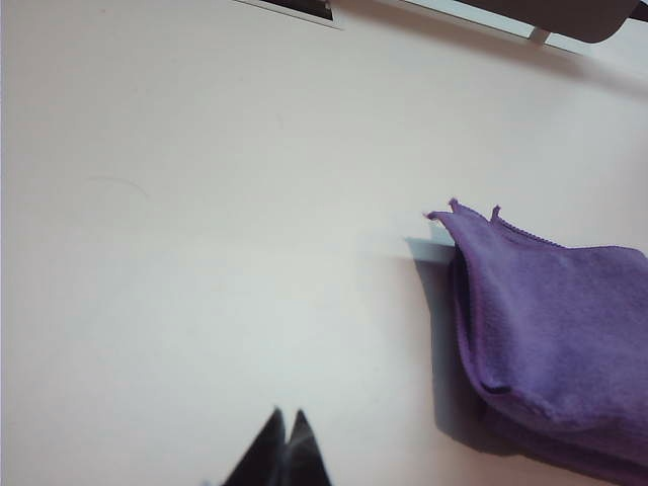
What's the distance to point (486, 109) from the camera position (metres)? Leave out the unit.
0.453
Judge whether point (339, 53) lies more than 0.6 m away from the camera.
nope
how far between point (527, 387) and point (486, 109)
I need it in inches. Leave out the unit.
13.0
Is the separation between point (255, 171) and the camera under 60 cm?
yep
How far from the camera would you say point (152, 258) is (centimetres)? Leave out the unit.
22.2
